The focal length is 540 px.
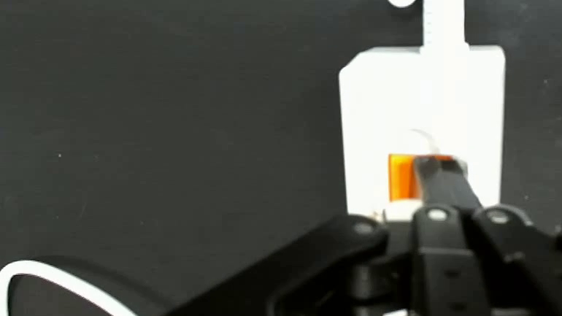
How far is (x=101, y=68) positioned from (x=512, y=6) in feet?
0.596

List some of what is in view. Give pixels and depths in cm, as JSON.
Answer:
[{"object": "power button", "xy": [402, 179], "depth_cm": 16.8}]

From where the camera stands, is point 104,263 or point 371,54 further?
point 104,263

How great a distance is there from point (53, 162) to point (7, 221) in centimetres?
5.9

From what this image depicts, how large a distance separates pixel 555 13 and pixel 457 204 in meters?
0.087

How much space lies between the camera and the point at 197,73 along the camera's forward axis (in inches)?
9.34

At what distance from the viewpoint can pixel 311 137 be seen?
0.226 m

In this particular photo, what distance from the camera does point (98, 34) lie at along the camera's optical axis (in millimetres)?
251

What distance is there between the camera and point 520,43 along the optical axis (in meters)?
0.179

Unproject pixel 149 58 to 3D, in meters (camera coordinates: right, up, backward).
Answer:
(-0.058, 0.044, -0.245)

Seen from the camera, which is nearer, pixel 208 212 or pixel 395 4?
pixel 395 4

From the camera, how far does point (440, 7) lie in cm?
16.4

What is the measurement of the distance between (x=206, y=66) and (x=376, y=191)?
10.0cm

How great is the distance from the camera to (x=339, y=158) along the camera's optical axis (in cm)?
22.4

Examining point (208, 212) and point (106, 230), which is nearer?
point (208, 212)

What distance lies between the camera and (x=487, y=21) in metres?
0.181

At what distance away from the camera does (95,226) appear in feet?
0.972

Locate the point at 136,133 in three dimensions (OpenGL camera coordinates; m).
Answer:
(-0.067, 0.012, -0.263)
